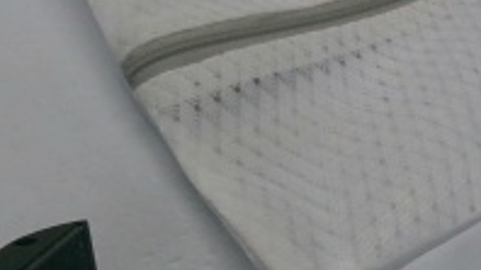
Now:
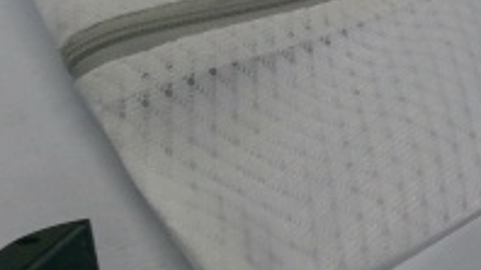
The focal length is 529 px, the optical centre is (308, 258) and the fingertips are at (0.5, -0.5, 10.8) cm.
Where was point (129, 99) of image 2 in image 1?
[182, 104]
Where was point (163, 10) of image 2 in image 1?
[212, 28]
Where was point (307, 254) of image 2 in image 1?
[345, 239]
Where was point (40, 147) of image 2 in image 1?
[102, 148]
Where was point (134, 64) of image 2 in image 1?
[187, 74]
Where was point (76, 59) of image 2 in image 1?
[135, 71]
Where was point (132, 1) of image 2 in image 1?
[185, 20]
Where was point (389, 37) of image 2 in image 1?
[415, 51]
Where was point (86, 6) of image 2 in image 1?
[144, 25]
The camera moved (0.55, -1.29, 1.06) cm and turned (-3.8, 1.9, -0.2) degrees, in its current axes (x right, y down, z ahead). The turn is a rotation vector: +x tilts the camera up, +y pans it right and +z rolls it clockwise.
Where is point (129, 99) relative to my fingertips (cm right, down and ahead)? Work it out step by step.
In image 1: (182, 104)
Lens distortion: small
Without the rotation = (182, 104) rotated by (3.8, -1.9, 0.2) degrees = (161, 63)
Parallax in y = 63 - 99 = -36 px
Pixels from centre = 63 - 258 = -195 px
Depth = (focal length × move down - pixels from centre × move ahead) / parallax = (529 × (-1.29) - (-195) × 1.06) / (-36) = (-682.41 - (-206.7)) / (-36) = -475.71 / (-36) = 13.2 cm
Right of the camera = (x - centre x) × depth / focal length = (129 - 308) × 13.2 / 529 = -4.5 cm
Down from the camera = (y - centre y) × depth / focal length = (99 - 258) × 13.2 / 529 = -4.0 cm
From the fingertips = (right, down, depth) - fingertips = (-4.5, -4.0, 13.2) - (0.5, -0.5, 10.8) = (-5.0, -3.5, 2.4) cm
Is that point where the fingertips would close? no
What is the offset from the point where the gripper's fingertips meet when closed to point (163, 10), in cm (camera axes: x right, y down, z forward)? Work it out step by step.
In image 1: (212, 28)
Lens distortion: small
Without the rotation = (212, 28) rotated by (3.8, -1.9, 0.2) degrees = (191, -17)
Parallax in x = 191 - 163 = 28 px
Pixels from centre = 191 - 308 = -117 px
Depth = (focal length × move right - pixels from centre × move ahead) / parallax = (529 × 0.55 - (-117) × 1.06) / 28 = (290.95 - (-124.02)) / 28 = 414.97 / 28 = 14.8 cm
Right of the camera = (x - centre x) × depth / focal length = (163 - 308) × 14.8 / 529 = -4.1 cm
Down from the camera = (y - centre y) × depth / focal length = (10 - 258) × 14.8 / 529 = -6.9 cm
From the fingertips = (right, down, depth) - fingertips = (-4.1, -6.9, 14.8) - (0.5, -0.5, 10.8) = (-4.6, -6.4, 4.0) cm
Is that point where the fingertips would close? no
